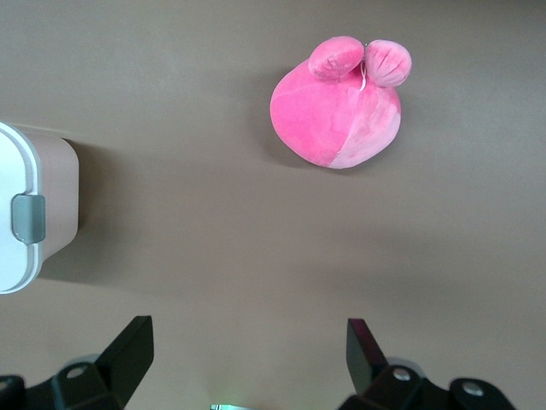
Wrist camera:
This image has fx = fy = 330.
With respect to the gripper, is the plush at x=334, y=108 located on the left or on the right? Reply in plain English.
With respect to the fingers, the plush at x=334, y=108 is located on the right.
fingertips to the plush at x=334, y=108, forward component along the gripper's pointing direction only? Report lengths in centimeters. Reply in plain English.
The forward distance from the fingertips along the gripper's axis to the plush at x=334, y=108 is 25.4 cm.
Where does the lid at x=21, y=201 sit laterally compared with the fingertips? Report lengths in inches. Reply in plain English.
Laterally, the lid at x=21, y=201 lies away from the gripper tips by 12.5 in left.
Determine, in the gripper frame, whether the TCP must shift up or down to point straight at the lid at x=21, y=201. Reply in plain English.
In the end effector's frame, the vertical direction toward the lid at x=21, y=201 is up.
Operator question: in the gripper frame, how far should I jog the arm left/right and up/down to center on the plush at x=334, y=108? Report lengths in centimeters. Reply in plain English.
In the gripper frame, pointing the fingers straight at the plush at x=334, y=108 calls for a shift of 8.5 cm right and 14.9 cm up.
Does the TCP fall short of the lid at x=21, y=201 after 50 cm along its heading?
no
